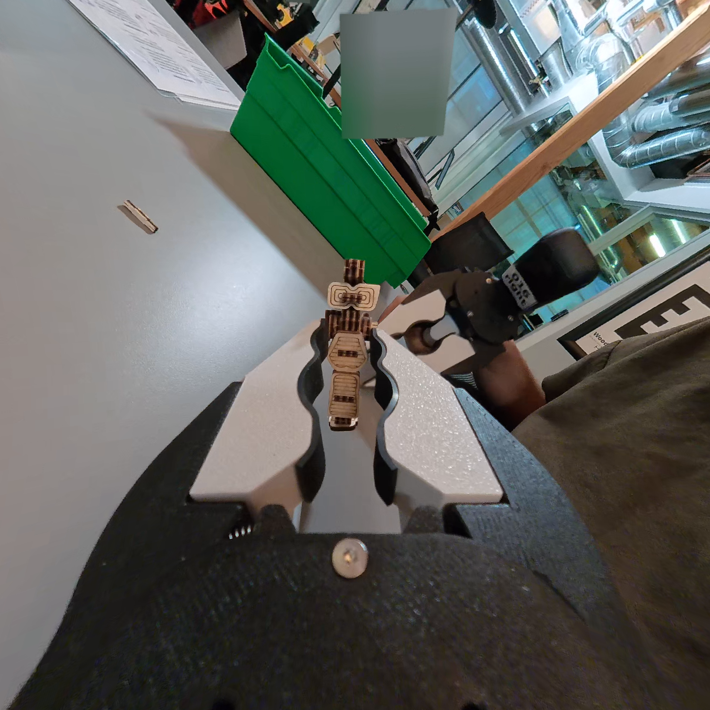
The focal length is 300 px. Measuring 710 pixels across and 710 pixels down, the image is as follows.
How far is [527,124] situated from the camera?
4250mm

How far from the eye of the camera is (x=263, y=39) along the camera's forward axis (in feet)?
8.073

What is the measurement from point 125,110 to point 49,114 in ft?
0.248

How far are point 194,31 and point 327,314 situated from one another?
353.1cm

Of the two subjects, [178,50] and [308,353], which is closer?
[308,353]

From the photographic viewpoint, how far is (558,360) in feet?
8.574

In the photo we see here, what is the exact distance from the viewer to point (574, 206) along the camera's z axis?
16.042 ft

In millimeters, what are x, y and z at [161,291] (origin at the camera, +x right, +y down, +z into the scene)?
(-107, -35, 164)

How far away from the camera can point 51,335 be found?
0.378 feet

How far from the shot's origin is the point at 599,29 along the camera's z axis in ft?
9.528

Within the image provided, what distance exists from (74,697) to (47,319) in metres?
0.130

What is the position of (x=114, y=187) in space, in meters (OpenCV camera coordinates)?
(-0.146, -0.102, 0.181)

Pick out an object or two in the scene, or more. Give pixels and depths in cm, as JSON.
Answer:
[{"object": "partly built wooden model", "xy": [345, 357], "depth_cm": 13.7}, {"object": "printed paper sheet", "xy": [154, 50], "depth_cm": 33.2}, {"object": "loose wooden strip", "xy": [138, 217], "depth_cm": 18.0}, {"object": "green plastic bin", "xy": [326, 161], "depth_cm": 35.4}, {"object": "grey table", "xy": [115, 345], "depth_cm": 13.1}, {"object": "dark sleeve", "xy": [634, 461], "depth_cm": 23.0}]

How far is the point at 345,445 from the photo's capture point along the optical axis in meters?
0.205

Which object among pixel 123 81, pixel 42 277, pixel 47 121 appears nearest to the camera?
pixel 42 277

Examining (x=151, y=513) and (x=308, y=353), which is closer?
(x=151, y=513)

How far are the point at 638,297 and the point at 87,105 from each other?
0.886m

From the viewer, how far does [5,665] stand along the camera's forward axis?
7.2 cm
